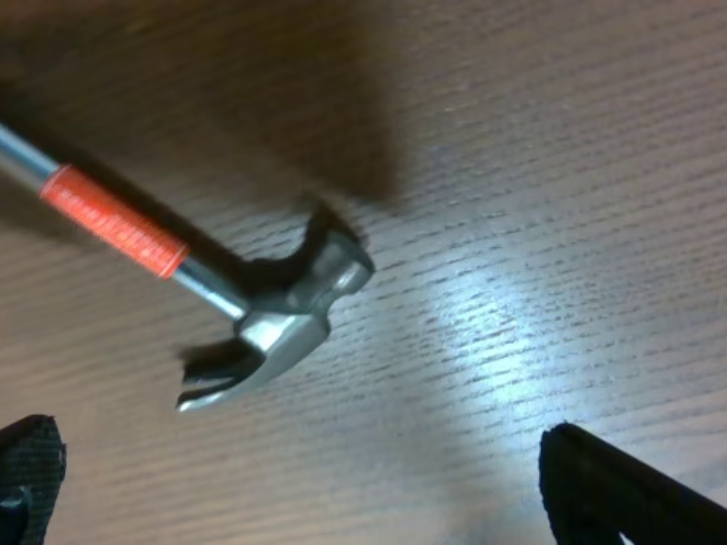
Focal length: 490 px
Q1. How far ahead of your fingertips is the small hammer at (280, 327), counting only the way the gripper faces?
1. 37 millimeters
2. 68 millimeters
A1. 1

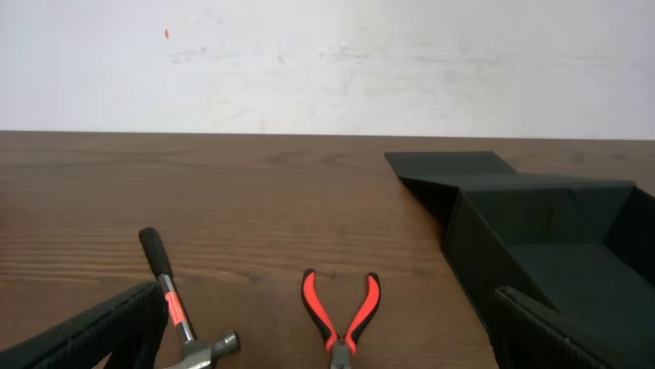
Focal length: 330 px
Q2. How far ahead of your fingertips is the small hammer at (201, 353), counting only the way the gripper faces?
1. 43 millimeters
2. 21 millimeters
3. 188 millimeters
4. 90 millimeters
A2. 4

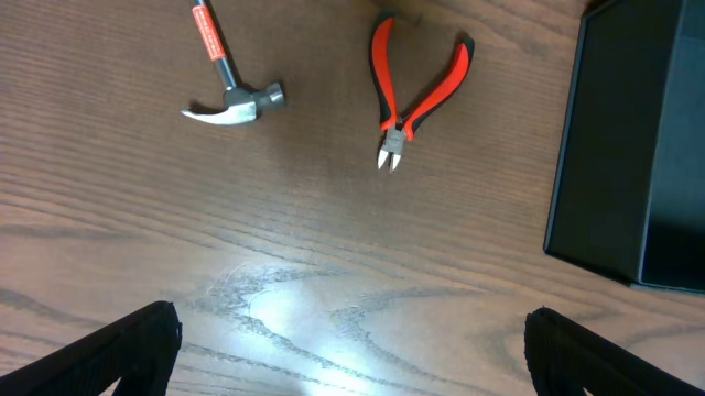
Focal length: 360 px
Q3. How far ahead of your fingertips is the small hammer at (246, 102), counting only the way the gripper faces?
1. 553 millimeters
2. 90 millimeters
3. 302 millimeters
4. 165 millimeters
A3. 4

